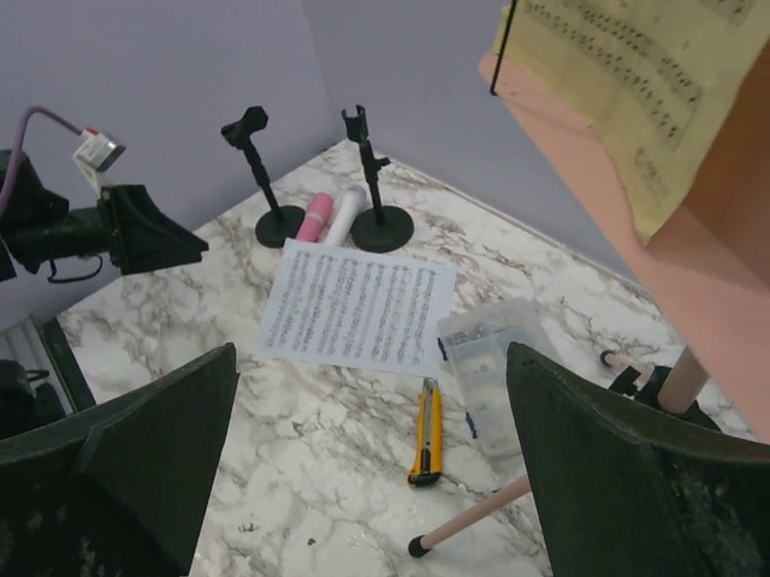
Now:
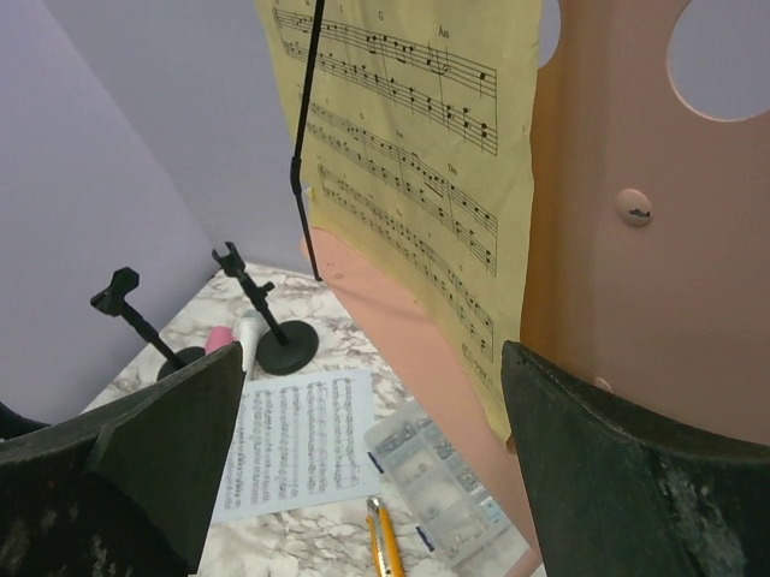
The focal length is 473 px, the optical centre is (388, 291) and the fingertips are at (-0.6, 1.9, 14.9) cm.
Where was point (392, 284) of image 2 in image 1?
[568, 109]
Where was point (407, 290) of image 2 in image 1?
[583, 114]
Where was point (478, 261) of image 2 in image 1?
[720, 20]
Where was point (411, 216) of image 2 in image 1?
[640, 2]
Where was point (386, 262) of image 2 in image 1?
[569, 85]
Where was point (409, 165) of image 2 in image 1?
out of view
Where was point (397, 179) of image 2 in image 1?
out of view
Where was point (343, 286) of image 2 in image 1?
[516, 101]
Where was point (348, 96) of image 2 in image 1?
out of view
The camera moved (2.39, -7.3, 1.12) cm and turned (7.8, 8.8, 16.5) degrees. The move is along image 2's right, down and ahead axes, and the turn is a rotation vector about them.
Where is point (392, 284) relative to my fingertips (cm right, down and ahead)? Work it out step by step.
Same point in image 1: (568, 109)
Lens distortion: small
Corrected for the turn = (568, 109) rotated by (-7.8, -8.8, -16.5) degrees = (439, 154)
Parallax in y = 154 - 284 = -130 px
Pixels from centre = 154 - 291 = -137 px
Depth = (focal length * move down - pixels from centre * move ahead) / parallax = (473 * (-7.3) - (-137) * 1.12) / (-130) = (-3452.9 - (-153.44)) / (-130) = -3299.46 / (-130) = 25.4 cm
Right of the camera = (x - centre x) * depth / focal length = (392 - 388) * 25.4 / 473 = 0.2 cm
Down from the camera = (y - centre y) * depth / focal length = (284 - 291) * 25.4 / 473 = -0.4 cm
From the fingertips = (right, down, depth) - fingertips = (0.2, -0.4, 25.4) - (-0.6, 1.9, 14.9) = (0.8, -2.3, 10.5) cm
Is that point where the fingertips would close? no
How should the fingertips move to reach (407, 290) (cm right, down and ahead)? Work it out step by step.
Same point in image 1: (583, 114)
Lens distortion: small
Corrected for the turn = (583, 114) rotated by (-7.8, -8.8, -16.5) degrees = (453, 156)
Parallax in y = 156 - 290 = -134 px
Pixels from centre = 156 - 291 = -135 px
Depth = (focal length * move down - pixels from centre * move ahead) / parallax = (473 * (-7.3) - (-135) * 1.12) / (-134) = (-3452.9 - (-151.2)) / (-134) = -3301.7 / (-134) = 24.6 cm
Right of the camera = (x - centre x) * depth / focal length = (407 - 388) * 24.6 / 473 = 1.0 cm
Down from the camera = (y - centre y) * depth / focal length = (290 - 291) * 24.6 / 473 = -0.1 cm
From the fingertips = (right, down, depth) - fingertips = (1.0, -0.1, 24.6) - (-0.6, 1.9, 14.9) = (1.6, -2.0, 9.7) cm
Is that point where the fingertips would close? no
